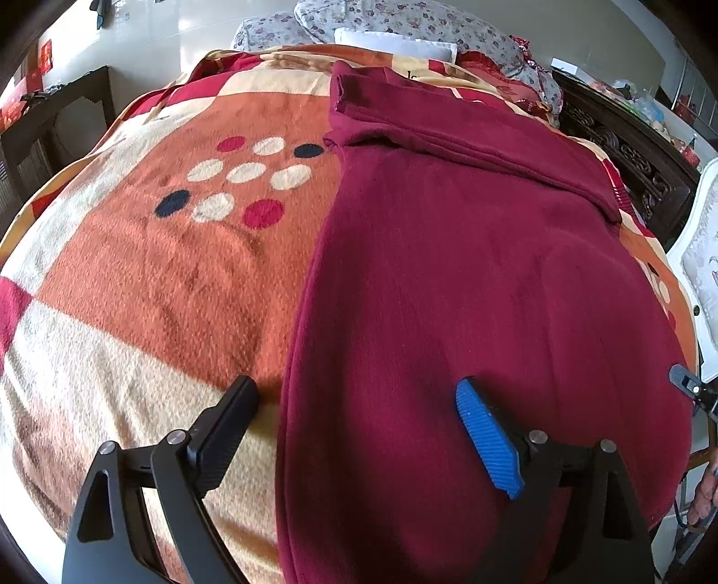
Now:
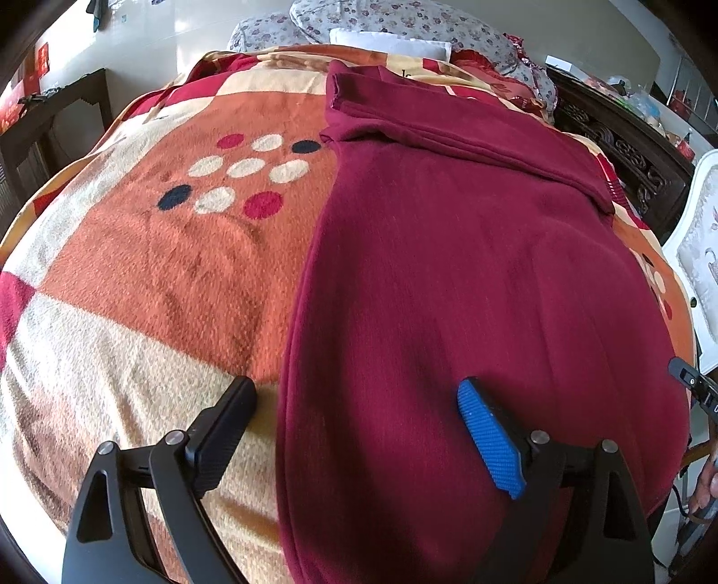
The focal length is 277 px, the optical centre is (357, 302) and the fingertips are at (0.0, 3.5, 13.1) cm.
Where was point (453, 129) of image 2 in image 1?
[459, 134]
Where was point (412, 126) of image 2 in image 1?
[418, 130]
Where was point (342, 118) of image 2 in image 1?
[345, 121]
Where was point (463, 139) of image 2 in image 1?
[470, 144]
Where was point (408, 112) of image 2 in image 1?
[413, 115]
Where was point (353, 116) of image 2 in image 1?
[357, 120]
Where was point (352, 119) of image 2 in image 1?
[356, 123]
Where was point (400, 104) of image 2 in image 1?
[405, 107]
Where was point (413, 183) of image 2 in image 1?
[418, 191]
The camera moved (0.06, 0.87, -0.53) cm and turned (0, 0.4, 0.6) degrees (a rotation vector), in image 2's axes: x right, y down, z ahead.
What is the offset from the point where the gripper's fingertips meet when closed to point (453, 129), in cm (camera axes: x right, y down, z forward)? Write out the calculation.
Same point in image 1: (459, 134)
Lens distortion: too large to triangulate
Estimated depth ≈ 23.1 cm
Right of the camera ≈ 9.9 cm
Down from the camera ≈ -17.8 cm
Offset = (right, down, depth) - fingertips = (9.9, -17.8, 23.1) - (0.0, 3.5, 13.1) = (9.9, -21.3, 10.0) cm
Would the fingertips close on that exact spot? no
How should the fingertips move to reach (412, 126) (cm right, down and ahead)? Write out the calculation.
Same point in image 1: (418, 130)
Lens distortion: too large to triangulate
Estimated depth ≈ 21.9 cm
Right of the camera ≈ 5.2 cm
Down from the camera ≈ -16.7 cm
Offset = (right, down, depth) - fingertips = (5.2, -16.7, 21.9) - (0.0, 3.5, 13.1) = (5.2, -20.2, 8.8) cm
Would the fingertips close on that exact spot? no
